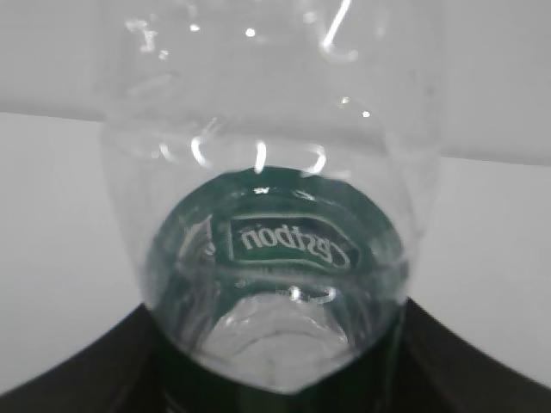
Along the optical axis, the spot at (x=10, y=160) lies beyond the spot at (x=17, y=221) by 7 cm.
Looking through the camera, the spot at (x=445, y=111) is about 40 cm away.
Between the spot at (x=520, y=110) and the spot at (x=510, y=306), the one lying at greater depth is the spot at (x=520, y=110).
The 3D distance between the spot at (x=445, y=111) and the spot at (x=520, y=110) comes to 7 cm.
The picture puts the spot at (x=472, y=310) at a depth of 24 cm.
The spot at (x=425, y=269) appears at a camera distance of 27 cm.
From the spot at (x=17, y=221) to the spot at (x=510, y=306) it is 31 cm.
